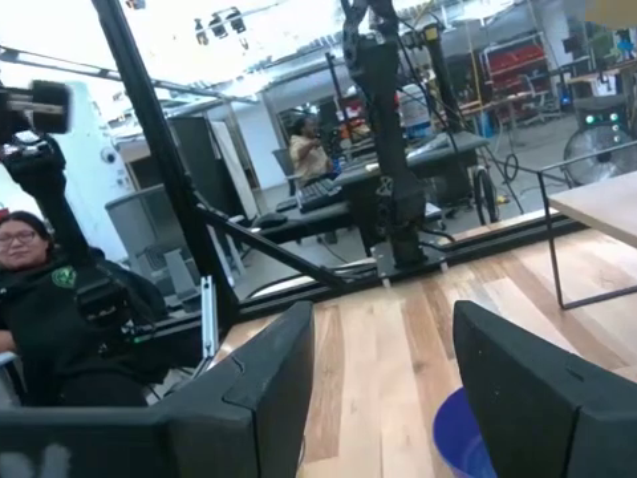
**Question:** What's the camera's distance to the spot at (x=20, y=60)? Reply in plain English.
**Answer:** Around 144.9 inches.

**Question:** which one closer to camera, the spot at (x=181, y=32) or the spot at (x=366, y=102)? Reply in plain English.
**Answer:** The spot at (x=366, y=102) sits closer.

**Question:** Estimate how far the spot at (x=579, y=250) lies from the spot at (x=181, y=32) in the physical scene. Reply in plain English.
**Answer:** Roughly 176.3 inches.

**Question:** Compute the depth of the spot at (x=368, y=211) in camera coordinates. Reply in plain English.
**Answer:** About 49.9 inches.

**Question:** The spot at (x=592, y=295) vs the spot at (x=396, y=150): is the first one nearer the camera? True or false?
**Answer:** true

**Question:** Depth reading at the spot at (x=579, y=250)? Reply in plain English.
**Answer:** Depth: 26.4 inches.

**Question:** Between the spot at (x=592, y=295) and the spot at (x=396, y=150), what's the distance? Reply in plain English.
**Answer:** Just about 14.0 inches.

